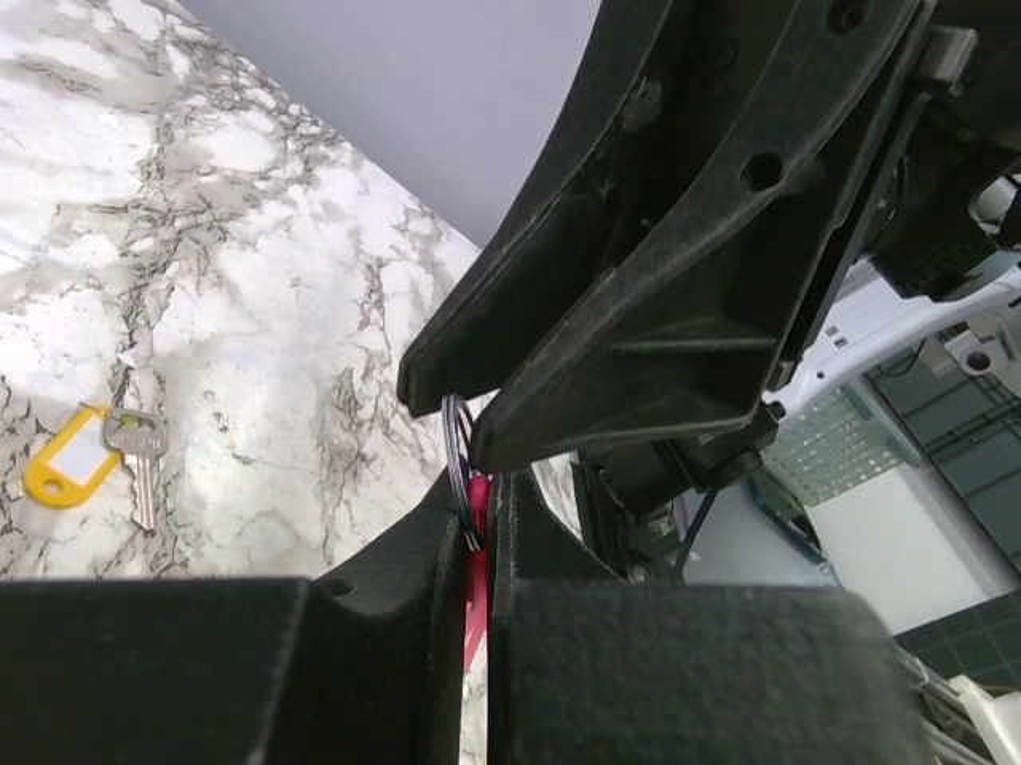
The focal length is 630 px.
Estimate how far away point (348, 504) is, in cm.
31.8
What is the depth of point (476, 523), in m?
0.103
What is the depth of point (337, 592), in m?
0.068
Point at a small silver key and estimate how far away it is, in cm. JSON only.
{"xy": [133, 431], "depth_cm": 25.2}
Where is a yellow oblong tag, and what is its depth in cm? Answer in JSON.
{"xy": [75, 461], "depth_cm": 23.0}
